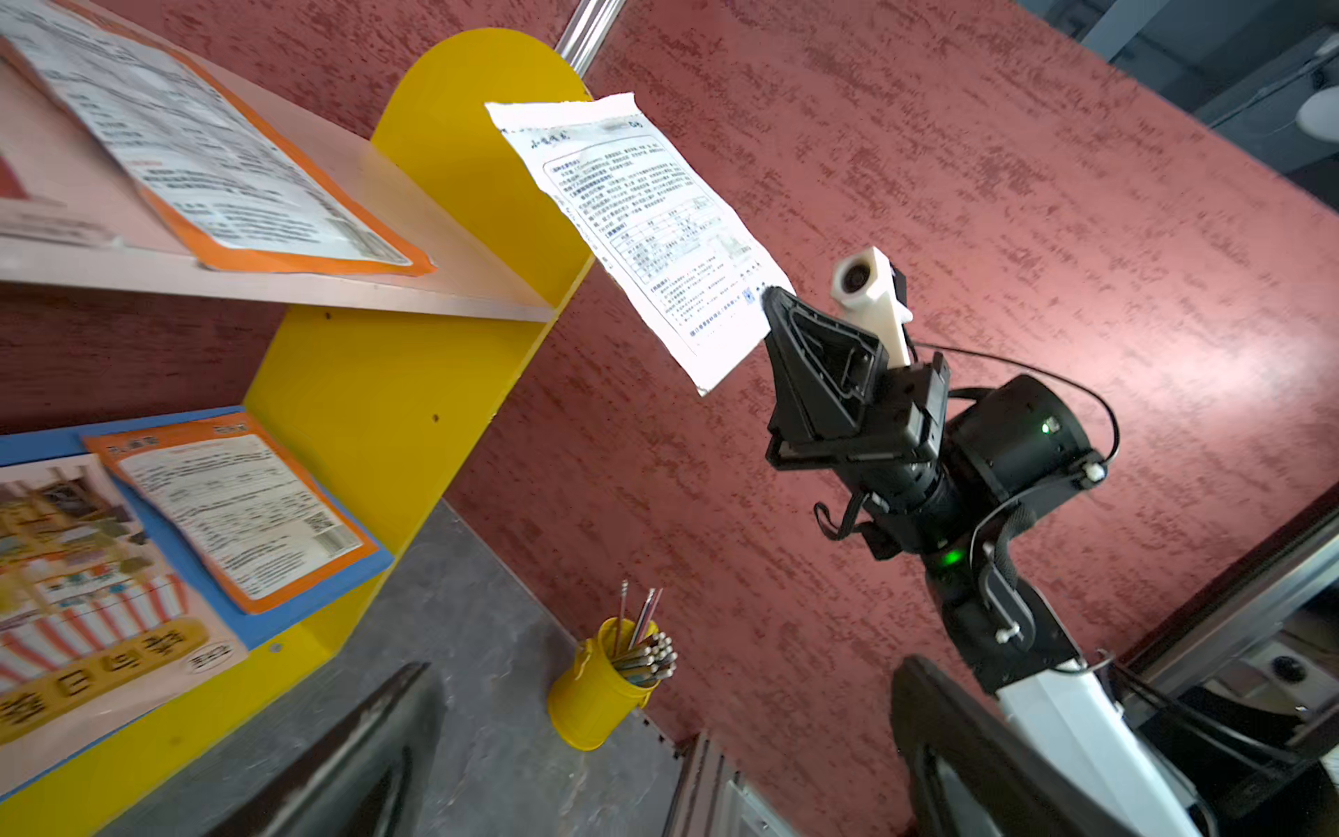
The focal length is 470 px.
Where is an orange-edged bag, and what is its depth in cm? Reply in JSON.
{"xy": [267, 530], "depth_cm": 36.6}
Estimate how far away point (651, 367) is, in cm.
68.8
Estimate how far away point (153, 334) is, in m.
0.486
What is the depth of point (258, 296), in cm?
15.5
